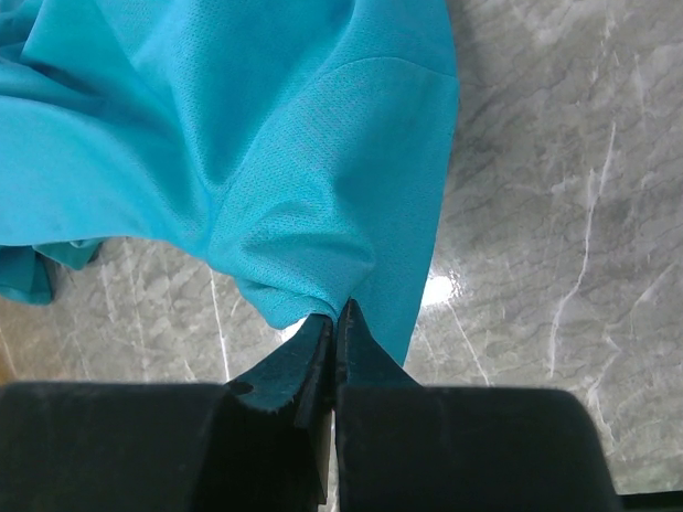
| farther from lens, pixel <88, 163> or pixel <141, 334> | pixel <141, 334> |
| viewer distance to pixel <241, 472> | 41 millimeters |
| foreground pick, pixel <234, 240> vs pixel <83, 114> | pixel <234, 240> |
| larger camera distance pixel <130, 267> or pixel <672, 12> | pixel <130, 267> |
